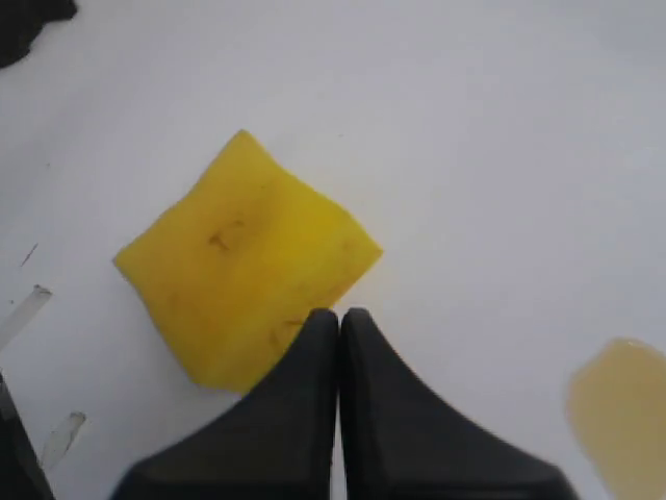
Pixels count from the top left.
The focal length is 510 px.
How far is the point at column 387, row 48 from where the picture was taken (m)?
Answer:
0.386 m.
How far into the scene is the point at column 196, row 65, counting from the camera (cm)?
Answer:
45.7 cm.
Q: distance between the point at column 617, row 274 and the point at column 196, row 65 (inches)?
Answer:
14.5 in.
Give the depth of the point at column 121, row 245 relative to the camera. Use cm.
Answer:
40.7 cm.
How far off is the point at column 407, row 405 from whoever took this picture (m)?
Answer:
0.081 m.
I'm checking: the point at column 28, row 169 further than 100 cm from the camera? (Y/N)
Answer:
N.
